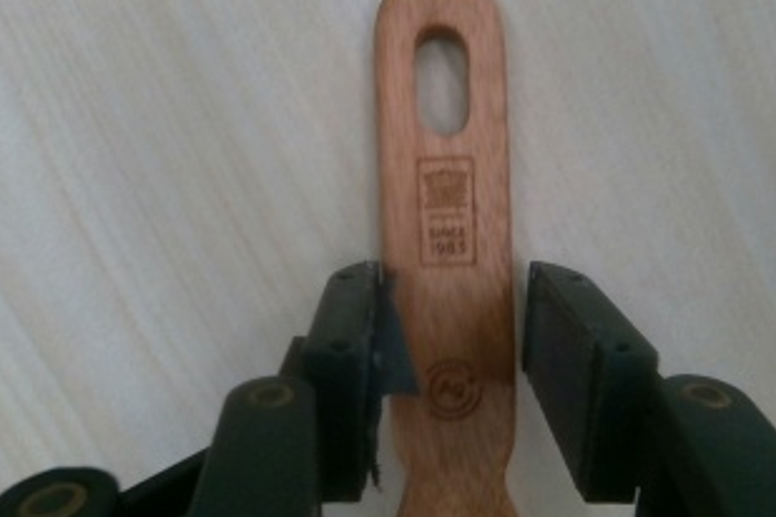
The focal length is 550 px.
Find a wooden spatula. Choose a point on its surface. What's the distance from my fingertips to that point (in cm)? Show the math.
Where the fingertips would meet: pixel (446, 300), depth ≈ 11.2 cm
Wooden spatula: pixel (445, 212), depth ≈ 8.9 cm
Ahead = object depth − fingertip depth = 8.9 − 11.2 = -2.3 cm
Right of the fingertips ≈ -0.2 cm
Down from the fingertips ≈ -1.6 cm
Straight-line distance = √(ahead² + right² + down²) = √((-2.3)² + (-0.2)² + (-1.6)²) = 2.8 cm
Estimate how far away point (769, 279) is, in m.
0.120
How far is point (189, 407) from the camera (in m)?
0.117
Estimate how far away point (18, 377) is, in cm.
11.4
